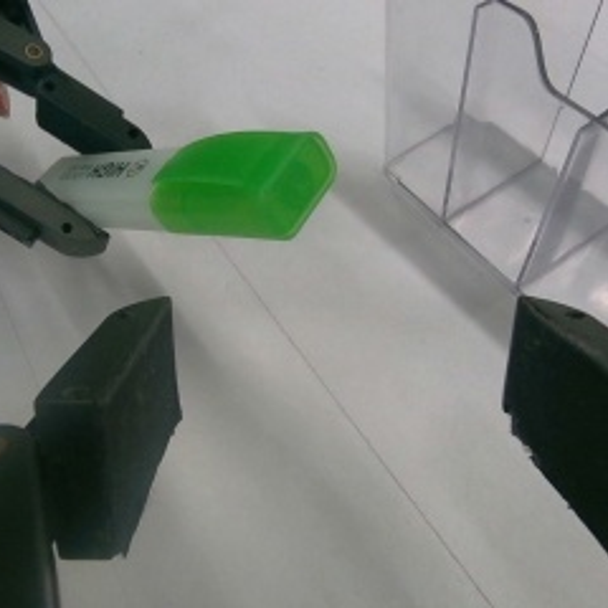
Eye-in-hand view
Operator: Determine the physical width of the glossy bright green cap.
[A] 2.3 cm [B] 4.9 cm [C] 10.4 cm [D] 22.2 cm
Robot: A
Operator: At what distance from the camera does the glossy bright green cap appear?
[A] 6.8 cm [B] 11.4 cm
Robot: B
